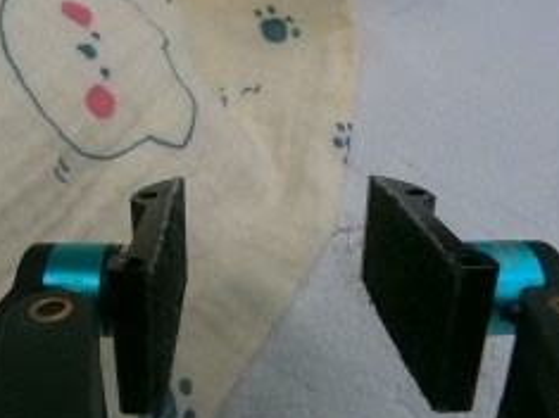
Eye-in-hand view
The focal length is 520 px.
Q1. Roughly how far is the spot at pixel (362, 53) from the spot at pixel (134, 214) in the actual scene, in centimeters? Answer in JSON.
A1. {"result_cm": 13.0}

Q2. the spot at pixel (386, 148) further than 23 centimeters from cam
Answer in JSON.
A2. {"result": false}

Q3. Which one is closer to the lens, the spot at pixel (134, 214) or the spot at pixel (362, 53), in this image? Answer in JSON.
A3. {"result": "spot at pixel (134, 214)"}

